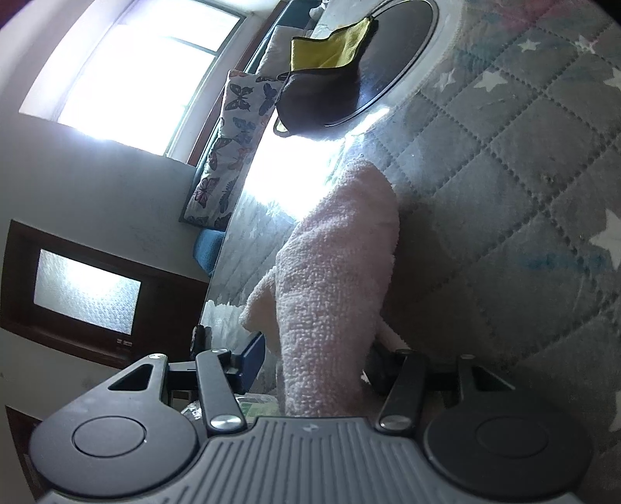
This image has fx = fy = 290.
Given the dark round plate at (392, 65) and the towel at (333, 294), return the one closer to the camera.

towel

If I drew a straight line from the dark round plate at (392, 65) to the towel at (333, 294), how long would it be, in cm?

26.1

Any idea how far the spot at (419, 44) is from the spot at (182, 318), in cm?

215.8

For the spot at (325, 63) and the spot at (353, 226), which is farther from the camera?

spot at (325, 63)

